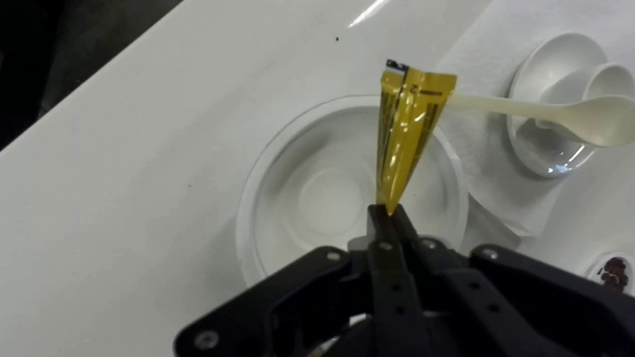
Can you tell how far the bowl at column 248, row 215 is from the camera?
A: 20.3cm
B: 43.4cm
A
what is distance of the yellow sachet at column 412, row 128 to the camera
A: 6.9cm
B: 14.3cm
B
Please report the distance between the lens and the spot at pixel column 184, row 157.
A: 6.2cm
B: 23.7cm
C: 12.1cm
B
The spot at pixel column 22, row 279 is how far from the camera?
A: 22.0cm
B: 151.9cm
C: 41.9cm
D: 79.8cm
A
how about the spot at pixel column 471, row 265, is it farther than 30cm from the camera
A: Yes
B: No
B
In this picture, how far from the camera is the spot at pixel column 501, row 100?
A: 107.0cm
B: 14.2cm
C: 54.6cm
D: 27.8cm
D
